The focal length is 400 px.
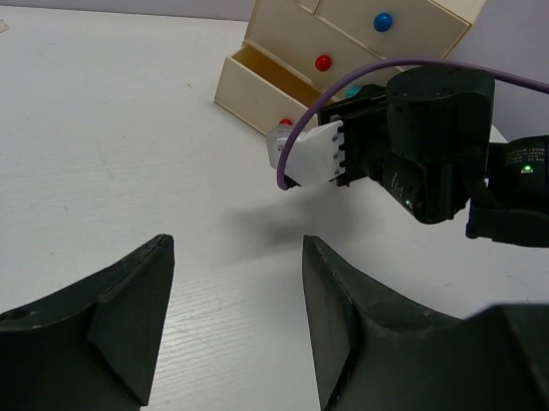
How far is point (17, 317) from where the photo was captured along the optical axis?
7.0 cm

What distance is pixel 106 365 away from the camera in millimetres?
81

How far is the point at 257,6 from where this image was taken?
487 mm

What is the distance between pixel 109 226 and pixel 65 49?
28.9 centimetres

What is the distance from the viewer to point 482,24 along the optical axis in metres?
0.84

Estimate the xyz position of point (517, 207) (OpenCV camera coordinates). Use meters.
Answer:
(0.171, 0.001, 0.286)

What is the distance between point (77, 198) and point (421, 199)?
13.40 inches

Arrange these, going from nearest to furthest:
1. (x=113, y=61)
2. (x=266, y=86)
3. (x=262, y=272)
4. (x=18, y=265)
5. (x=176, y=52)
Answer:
1. (x=18, y=265)
2. (x=262, y=272)
3. (x=266, y=86)
4. (x=113, y=61)
5. (x=176, y=52)

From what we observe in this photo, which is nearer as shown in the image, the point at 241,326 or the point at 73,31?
the point at 241,326

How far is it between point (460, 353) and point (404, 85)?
271mm

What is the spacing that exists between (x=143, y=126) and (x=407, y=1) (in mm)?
336

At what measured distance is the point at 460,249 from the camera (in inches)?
22.22

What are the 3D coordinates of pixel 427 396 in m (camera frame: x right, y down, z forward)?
(0.019, 0.024, 0.051)

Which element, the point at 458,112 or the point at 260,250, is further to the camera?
the point at 260,250

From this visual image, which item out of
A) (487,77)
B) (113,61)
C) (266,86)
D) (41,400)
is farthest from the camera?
(113,61)

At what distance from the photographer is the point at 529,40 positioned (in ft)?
2.52

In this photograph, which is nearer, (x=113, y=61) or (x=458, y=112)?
(x=458, y=112)

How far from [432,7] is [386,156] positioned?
174mm

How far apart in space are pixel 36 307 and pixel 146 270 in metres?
0.03

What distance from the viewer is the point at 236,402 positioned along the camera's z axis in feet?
1.17

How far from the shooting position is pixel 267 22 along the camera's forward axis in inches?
19.49

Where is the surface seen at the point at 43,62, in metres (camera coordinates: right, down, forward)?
(-0.307, -0.190, 0.498)

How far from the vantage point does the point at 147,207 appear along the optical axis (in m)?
0.43
